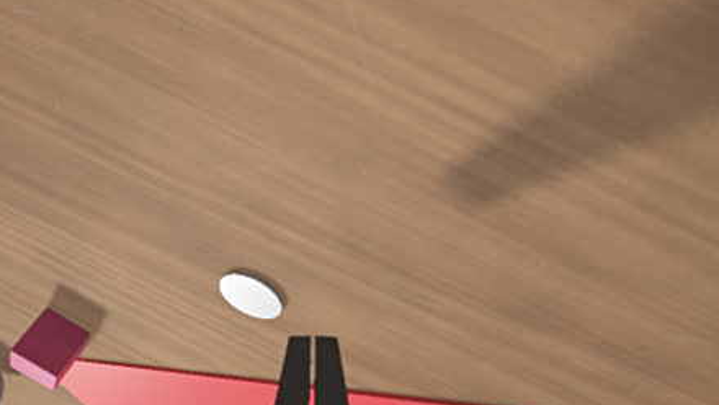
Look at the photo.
**Question:** gripper has to go right for the spot at pixel (75, 71)?
**Answer:** No

**Question:** Is the gripper currently to the right of the block, so that it must move left?
**Answer:** Yes

**Question:** Which way should the end effector shift to line up with the coin, left or right?
**Answer:** left

**Question:** What's the planar correction from the current tool axis to the spot at pixel (376, 281)? Use mm.
**Answer:** right 17, then up 0

**Question:** Say how far the tool tip is from the spot at pixel (165, 319). Use mm. Number only.
**Answer:** 103

**Question:** How far forward is the block, measured from the fingertips along where the gripper points? Use mm. Number only.
**Answer:** 80

